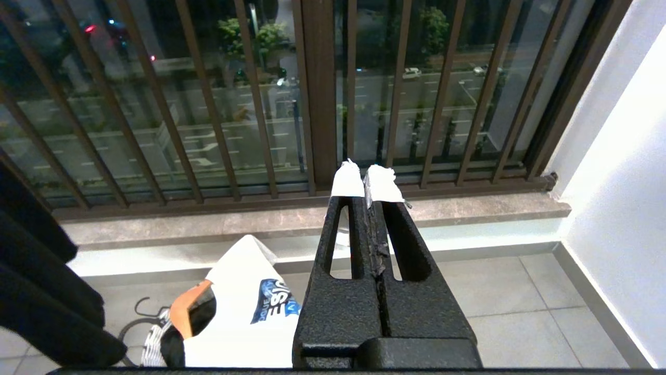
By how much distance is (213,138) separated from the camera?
100.1 centimetres

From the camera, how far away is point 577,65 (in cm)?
90.3

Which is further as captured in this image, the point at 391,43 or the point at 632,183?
the point at 632,183

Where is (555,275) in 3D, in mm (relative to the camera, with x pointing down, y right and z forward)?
(328, 805, 1228)

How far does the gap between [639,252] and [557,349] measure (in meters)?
0.376

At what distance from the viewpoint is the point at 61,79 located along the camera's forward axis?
838 millimetres

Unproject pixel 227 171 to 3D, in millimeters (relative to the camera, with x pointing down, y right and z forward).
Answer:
(-46, -342, 1068)

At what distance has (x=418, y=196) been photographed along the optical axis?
1.144 meters

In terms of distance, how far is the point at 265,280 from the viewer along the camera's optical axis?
34.69 inches

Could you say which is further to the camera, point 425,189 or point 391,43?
point 425,189

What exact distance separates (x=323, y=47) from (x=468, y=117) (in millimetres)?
484

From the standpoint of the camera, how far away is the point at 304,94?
0.892m

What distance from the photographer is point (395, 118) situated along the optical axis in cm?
96.6

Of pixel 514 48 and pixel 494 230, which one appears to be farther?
pixel 494 230

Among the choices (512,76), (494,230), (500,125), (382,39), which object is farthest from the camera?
(494,230)

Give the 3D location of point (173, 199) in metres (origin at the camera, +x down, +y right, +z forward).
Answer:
(0.046, -0.547, 1.140)

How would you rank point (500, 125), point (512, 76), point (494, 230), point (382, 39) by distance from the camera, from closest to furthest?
point (382, 39) → point (512, 76) → point (500, 125) → point (494, 230)

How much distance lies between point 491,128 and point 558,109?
0.185m

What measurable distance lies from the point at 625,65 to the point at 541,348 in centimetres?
83.9

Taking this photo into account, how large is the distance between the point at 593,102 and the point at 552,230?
0.489 m

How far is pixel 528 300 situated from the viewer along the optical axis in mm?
1166

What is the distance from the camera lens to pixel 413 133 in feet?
3.388

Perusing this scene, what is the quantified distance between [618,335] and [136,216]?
5.241 ft
